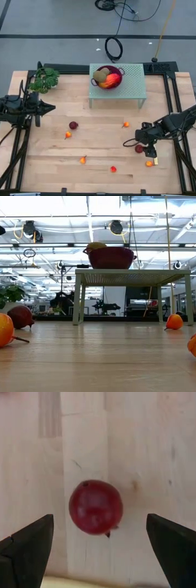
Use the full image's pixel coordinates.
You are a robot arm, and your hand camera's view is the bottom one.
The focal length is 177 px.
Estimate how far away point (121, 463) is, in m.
0.175
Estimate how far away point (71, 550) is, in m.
0.192
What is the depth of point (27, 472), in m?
0.201
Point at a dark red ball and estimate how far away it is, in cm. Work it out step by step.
Location: (96, 507)
Opposite edges: (71, 495), (120, 519)
Size in pixels = √((120 - 71)² + (519 - 495)²) = 55 px
Physical size ≈ 4.5 cm
Depth = focal length × physical size / size in pixels = 177 × 4.5 / 55 = 14.5 cm
